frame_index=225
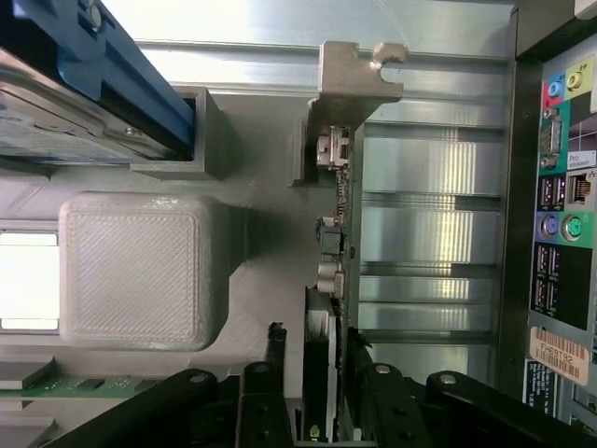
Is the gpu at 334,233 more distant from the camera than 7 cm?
Yes
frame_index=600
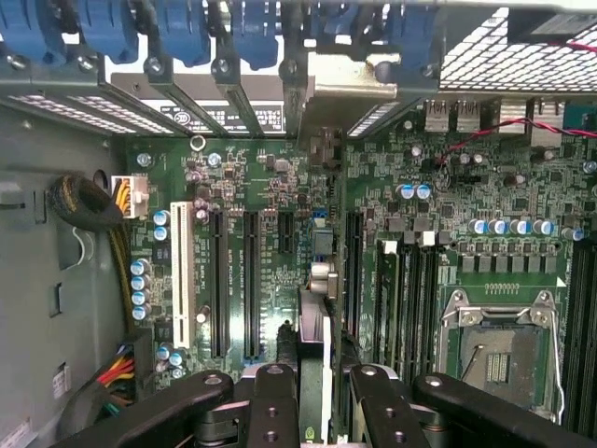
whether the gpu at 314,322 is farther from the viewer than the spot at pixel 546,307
No
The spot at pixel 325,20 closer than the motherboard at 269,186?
Yes
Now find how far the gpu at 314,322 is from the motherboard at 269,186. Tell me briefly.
Around 10.5 cm, point to point.
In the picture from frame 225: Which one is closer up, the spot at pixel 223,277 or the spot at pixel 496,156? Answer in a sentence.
The spot at pixel 223,277 is closer.
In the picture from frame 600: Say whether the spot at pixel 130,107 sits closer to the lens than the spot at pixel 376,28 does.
No
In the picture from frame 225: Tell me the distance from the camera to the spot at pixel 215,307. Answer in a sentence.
The camera is 6.7 cm from the spot at pixel 215,307.
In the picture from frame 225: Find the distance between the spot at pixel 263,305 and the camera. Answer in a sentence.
That's 20.7 cm.
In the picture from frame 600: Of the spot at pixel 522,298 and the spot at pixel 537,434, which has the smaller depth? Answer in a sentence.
The spot at pixel 537,434 is nearer the lens.
